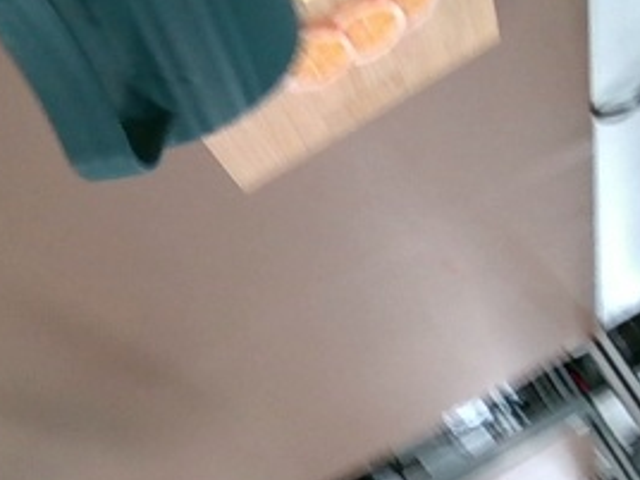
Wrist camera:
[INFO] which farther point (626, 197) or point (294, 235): Point (626, 197)
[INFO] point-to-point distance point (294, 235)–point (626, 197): 52.8cm
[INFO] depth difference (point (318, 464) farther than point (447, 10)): 88.6cm
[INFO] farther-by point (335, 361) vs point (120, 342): 31.4cm
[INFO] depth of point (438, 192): 96.0cm
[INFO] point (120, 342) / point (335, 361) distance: 38.6cm
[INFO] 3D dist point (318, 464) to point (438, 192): 76.8cm
